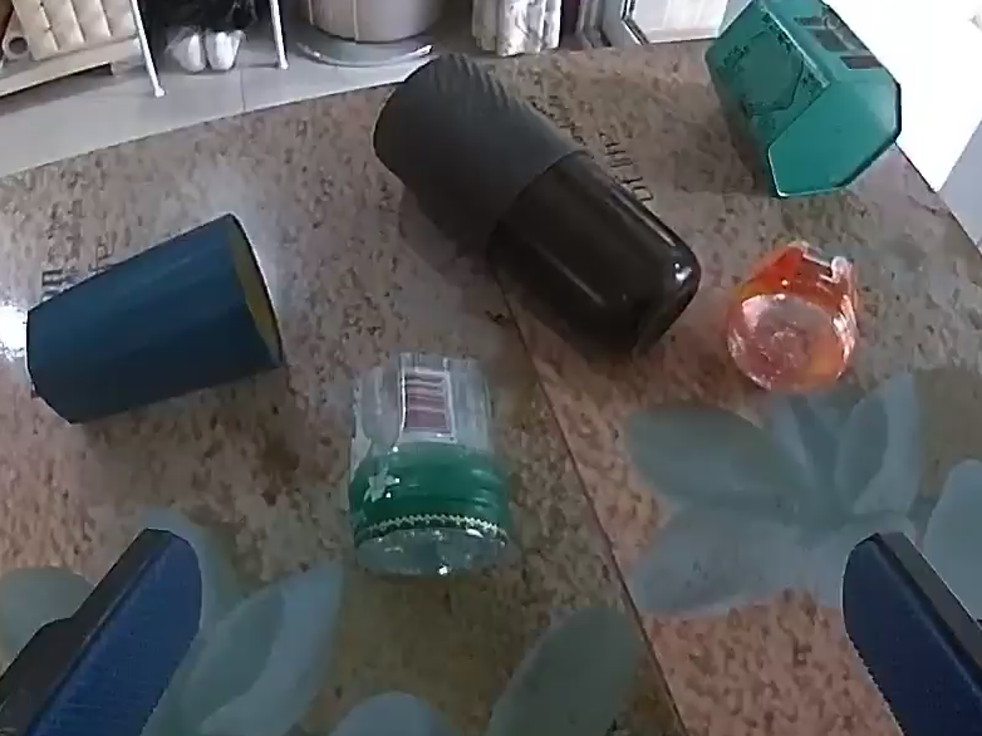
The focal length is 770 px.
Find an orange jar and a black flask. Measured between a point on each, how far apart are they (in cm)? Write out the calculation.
Orange jar: at (791, 317), depth ≈ 35.3 cm
Black flask: at (536, 205), depth ≈ 36.9 cm
Gap in the image plane ≈ 13.2 cm
Depth gap = 36.9 - 35.3 = 1.6 cm
Distance = √(gap in the image plane² + depth gap²) = √(13.2² + 1.6²) = 13.3 cm
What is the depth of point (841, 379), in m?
0.399
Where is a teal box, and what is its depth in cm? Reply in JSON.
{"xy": [805, 99], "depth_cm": 40.5}
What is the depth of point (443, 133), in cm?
38.5
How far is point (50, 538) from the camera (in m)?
0.303
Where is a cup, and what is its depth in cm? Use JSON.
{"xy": [155, 317], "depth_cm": 30.6}
